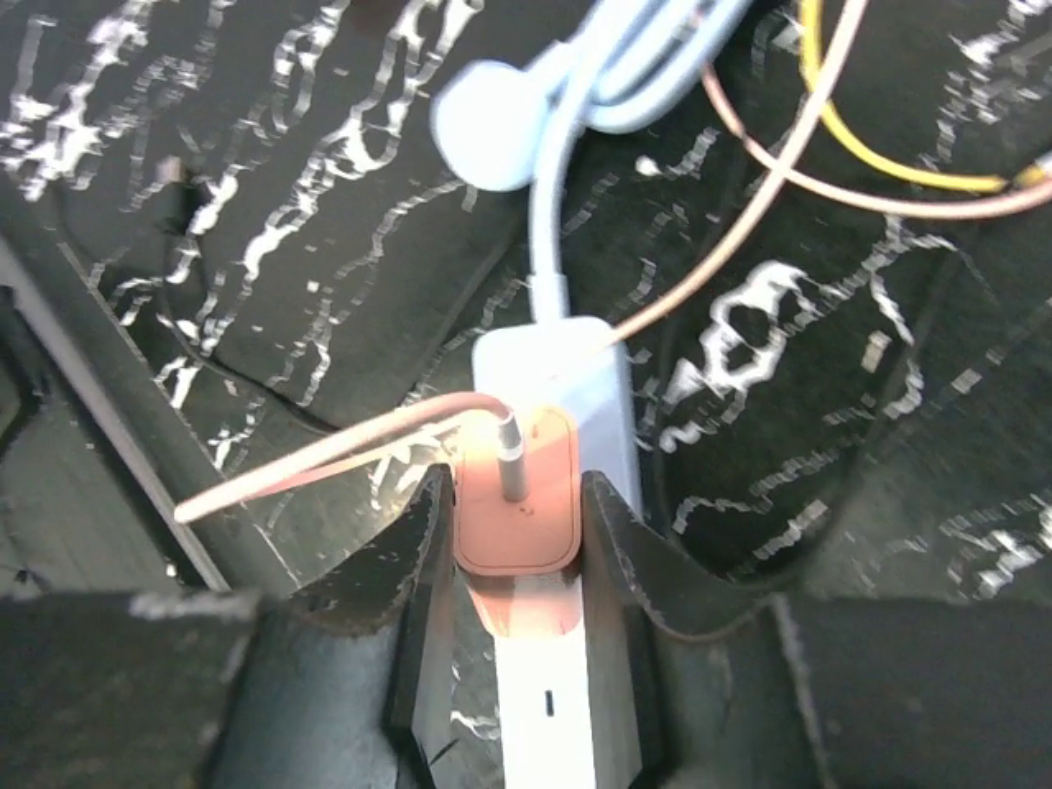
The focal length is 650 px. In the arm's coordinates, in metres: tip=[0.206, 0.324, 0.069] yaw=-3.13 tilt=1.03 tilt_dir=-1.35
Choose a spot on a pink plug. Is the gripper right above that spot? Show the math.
Pink plug: pixel (518, 495)
Spot straight below the gripper: (524, 485)
Gap right in the picture ≈ 0.004 m
Gap up in the picture ≈ -0.002 m
Picture right, in the arm's axes = (cos(yaw), sin(yaw)) = (cos(-3.13), sin(-3.13)) = (-1.000, -0.012)
Picture up, in the arm's axes = (-sin(yaw), cos(yaw)) = (0.012, -1.000)
Move = gap right · picture right + gap up · picture up = 0.004 · (-1.000, -0.012) + (-0.002) · (0.012, -1.000) = (-0.004, 0.002) m
Goal = tip + move = (0.206, 0.324) + (-0.004, 0.002) = (0.202, 0.326) m
Length of the move = √((-0.004)² + 0.002²) = 0.004 m
Lined up (within 0.02 m)? 0.004 < 0.02, so yes
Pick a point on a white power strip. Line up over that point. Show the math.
White power strip: pixel (576, 709)
Spot straight below the gripper: (524, 485)
Gap right in the picture ≈ 0.000 m
Gap up in the picture ≈ -0.063 m
Picture right, in the arm's axes = (cos(yaw), sin(yaw)) = (cos(-3.13), sin(-3.13)) = (-1.000, -0.012)
Picture up, in the arm's axes = (-sin(yaw), cos(yaw)) = (0.012, -1.000)
Move = gap right · picture right + gap up · picture up = 0.000 · (-1.000, -0.012) + (-0.063) · (0.012, -1.000) = (-0.001, 0.063) m
Goal = tip + move = (0.206, 0.324) + (-0.001, 0.063) = (0.205, 0.387) m
Length of the move = √((-0.001)² + 0.063²) = 0.063 m
Already lined up (within 0.02 m)? 0.063 ≥ 0.02, so no
